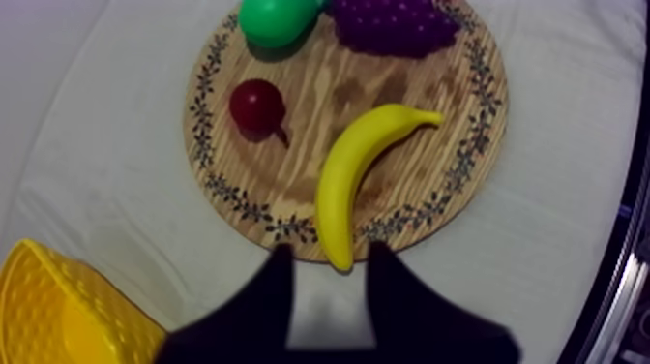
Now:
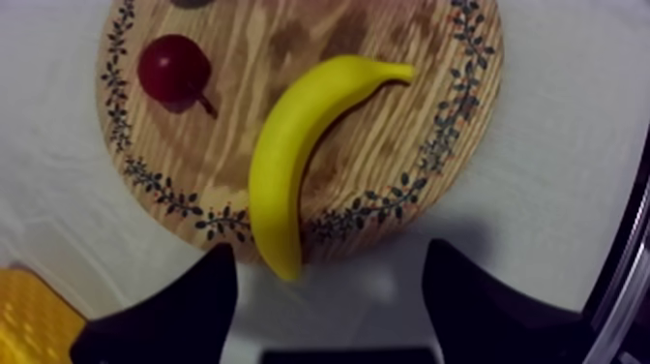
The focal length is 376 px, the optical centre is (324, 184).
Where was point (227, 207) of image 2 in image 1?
[294, 215]
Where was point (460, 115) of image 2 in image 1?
[476, 149]
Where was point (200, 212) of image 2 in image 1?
[270, 219]
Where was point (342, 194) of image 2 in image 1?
[386, 207]
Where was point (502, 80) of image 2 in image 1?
[508, 125]
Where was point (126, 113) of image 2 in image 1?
[210, 138]
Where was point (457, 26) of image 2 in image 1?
[474, 84]
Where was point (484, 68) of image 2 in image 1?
[493, 115]
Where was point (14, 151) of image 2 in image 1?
[91, 163]
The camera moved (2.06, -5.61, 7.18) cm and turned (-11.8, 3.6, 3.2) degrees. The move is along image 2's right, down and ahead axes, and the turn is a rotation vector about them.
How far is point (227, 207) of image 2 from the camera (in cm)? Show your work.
In image 1: (294, 215)
Lens distortion: small
Without the rotation = (294, 215) rotated by (11.8, -3.6, -3.2) degrees = (269, 140)
Disparity in y = 140 − 207 = -67 px
Pixels from centre = 140 − 184 = -44 px
Depth = (focal length × move down − pixels from centre × move ahead) / disparity = (376 × (-5.61) − (-44) × 7.18) / (-67) = (-2109.36 − (-315.92)) / (-67) = -1793.44 / (-67) = 26.8 cm
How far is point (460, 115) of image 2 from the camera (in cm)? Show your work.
In image 1: (476, 149)
Lens distortion: too large to triangulate
Depth by eye ≈ 23.5 cm
